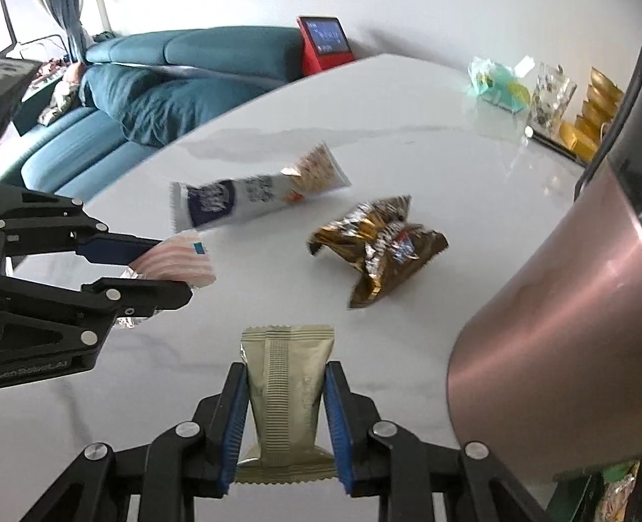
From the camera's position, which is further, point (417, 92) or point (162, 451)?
point (417, 92)

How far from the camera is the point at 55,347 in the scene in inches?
3.02

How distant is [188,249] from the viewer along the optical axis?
16.6 cm

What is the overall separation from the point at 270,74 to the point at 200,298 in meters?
0.840

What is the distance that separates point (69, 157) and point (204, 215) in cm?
139.2

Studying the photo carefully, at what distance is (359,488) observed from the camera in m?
0.061

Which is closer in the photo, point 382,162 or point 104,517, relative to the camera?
point 104,517

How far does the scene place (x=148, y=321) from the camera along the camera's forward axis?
200 millimetres

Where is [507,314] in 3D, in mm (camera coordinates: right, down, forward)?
(100, 25, 141)

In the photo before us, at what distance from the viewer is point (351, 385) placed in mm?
184

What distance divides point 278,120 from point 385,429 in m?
0.388

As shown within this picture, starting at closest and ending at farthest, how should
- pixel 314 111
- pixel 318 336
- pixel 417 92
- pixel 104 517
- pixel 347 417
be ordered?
pixel 104 517, pixel 347 417, pixel 318 336, pixel 314 111, pixel 417 92

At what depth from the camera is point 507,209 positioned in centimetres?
30.1

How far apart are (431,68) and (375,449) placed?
2.552 feet

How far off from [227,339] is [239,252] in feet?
0.248

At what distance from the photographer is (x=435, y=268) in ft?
0.796

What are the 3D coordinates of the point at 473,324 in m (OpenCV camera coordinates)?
(0.107, 0.041, 0.193)

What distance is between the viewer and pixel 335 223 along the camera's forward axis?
0.717ft

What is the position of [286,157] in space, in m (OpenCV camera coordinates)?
(-0.035, -0.113, 0.323)

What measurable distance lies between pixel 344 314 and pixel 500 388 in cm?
11.7

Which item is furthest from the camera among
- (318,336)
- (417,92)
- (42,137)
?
(42,137)

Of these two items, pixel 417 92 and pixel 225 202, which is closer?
pixel 225 202

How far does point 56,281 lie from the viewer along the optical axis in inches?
8.49
